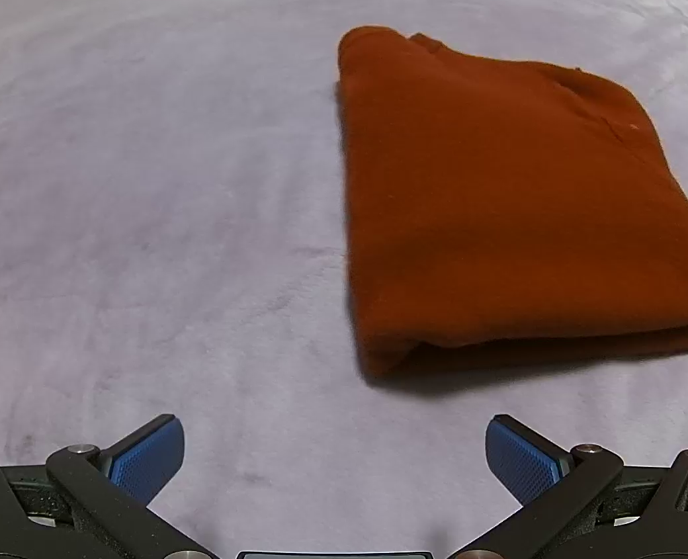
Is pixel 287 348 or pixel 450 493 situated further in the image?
pixel 287 348

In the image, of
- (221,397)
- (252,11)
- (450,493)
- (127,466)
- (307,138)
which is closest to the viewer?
(127,466)

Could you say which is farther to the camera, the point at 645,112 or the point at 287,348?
the point at 645,112

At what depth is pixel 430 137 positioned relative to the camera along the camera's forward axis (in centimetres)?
26.4

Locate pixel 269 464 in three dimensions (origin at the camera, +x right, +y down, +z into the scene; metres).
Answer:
(-0.035, 0.086, 0.218)

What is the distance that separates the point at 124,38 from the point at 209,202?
11.24 inches

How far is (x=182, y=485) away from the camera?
21.2 centimetres

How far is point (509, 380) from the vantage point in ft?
0.78

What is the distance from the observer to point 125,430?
227 millimetres

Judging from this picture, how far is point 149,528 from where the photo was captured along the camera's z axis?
0.07 meters

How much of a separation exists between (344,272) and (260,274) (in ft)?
0.15

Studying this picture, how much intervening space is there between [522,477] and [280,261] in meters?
0.20

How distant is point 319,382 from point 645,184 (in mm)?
221

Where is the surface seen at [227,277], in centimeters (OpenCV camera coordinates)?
(-6.6, -0.1, 27.5)

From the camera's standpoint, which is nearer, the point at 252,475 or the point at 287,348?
the point at 252,475

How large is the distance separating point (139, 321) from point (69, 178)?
15.3cm

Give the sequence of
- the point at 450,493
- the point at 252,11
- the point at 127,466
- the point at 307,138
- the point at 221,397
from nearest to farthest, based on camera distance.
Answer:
the point at 127,466 → the point at 450,493 → the point at 221,397 → the point at 307,138 → the point at 252,11

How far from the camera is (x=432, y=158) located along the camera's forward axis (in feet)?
0.84

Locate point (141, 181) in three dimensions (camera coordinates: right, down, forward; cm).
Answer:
(-14.2, -7.0, 32.2)

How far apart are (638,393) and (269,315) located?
8.17 inches

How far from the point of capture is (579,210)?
23.9cm

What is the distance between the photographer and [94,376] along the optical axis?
0.799ft

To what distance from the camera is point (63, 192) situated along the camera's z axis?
12.67 inches
